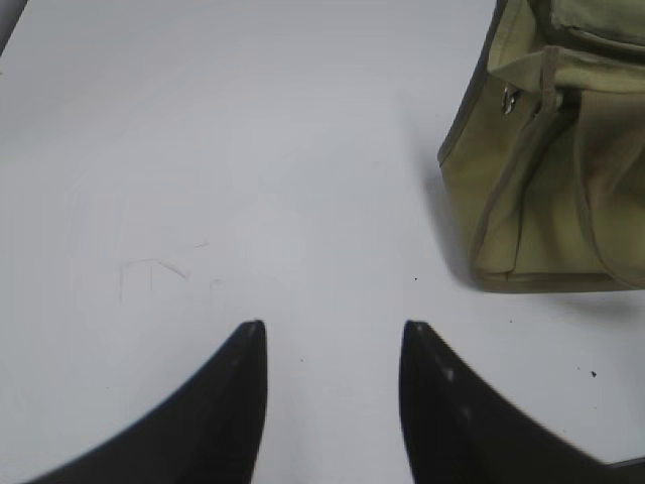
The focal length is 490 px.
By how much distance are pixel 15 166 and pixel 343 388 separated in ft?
0.885

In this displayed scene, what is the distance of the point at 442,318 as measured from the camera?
274 mm

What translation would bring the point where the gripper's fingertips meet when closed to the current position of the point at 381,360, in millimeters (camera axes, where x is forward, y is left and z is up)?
(138, -28, -35)

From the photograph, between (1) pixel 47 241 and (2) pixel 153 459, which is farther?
(1) pixel 47 241

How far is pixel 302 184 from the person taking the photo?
34.1 cm

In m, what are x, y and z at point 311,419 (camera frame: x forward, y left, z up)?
(0.235, 0.005, -0.092)

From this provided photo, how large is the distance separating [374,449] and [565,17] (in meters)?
0.207

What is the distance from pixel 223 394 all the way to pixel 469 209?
8.97 inches

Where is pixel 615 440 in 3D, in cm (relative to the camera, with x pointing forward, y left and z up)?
(23.6, -13.8, -10.1)

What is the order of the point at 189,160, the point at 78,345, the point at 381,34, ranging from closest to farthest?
the point at 78,345, the point at 189,160, the point at 381,34

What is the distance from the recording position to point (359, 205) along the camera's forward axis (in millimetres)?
329

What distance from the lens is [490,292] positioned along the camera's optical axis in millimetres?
287

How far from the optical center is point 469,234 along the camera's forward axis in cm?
28.2

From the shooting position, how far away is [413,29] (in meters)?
0.491

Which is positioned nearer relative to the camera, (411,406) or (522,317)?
(411,406)

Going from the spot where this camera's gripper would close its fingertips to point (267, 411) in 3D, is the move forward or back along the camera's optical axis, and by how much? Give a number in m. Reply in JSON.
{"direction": "forward", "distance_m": 0.117}

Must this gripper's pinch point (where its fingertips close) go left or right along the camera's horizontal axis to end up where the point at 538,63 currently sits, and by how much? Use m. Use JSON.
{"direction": "right", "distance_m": 0.080}

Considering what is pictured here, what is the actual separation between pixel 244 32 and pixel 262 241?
0.264m

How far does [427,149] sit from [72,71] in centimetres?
30.5

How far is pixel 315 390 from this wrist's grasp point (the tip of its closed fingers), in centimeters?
13.3

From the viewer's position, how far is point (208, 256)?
0.296 metres

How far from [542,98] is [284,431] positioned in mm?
181

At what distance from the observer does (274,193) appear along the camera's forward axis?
13.15 inches

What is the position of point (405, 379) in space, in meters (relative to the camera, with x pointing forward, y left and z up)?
(0.110, -0.018, -0.034)

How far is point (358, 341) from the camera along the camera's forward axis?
10.38 inches

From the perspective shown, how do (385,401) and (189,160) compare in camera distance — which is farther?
(189,160)

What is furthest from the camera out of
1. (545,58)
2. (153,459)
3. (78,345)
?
(78,345)
